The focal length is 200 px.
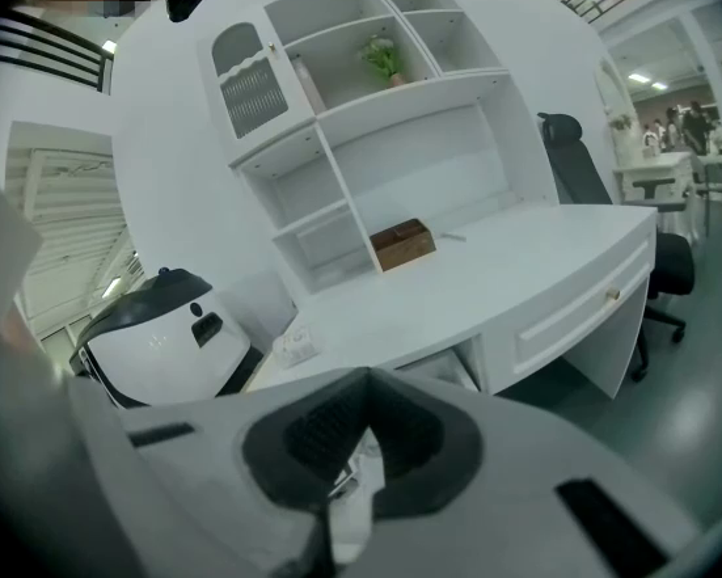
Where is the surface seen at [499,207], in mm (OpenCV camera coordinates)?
(593, -343, 689)

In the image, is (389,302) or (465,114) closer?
(389,302)

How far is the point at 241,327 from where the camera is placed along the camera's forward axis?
3.084 feet

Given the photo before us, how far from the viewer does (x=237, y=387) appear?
23.45 inches

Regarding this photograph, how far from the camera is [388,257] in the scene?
24.18 inches

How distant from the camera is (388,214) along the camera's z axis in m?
0.742

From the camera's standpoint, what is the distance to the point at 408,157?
2.176 feet

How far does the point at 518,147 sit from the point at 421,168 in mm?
403

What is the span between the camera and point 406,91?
40.5 cm

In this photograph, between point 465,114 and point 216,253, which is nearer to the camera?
point 465,114

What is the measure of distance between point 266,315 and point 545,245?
1.044m

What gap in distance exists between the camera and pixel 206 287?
678mm

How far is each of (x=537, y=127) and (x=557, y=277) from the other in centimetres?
64.1

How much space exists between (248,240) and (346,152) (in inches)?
21.69

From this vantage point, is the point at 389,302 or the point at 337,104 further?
the point at 337,104

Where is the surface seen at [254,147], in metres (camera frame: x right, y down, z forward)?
(-0.307, -0.389, 0.447)

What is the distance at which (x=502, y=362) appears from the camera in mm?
250

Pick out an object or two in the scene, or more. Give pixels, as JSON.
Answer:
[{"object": "office chair", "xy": [592, 201]}]
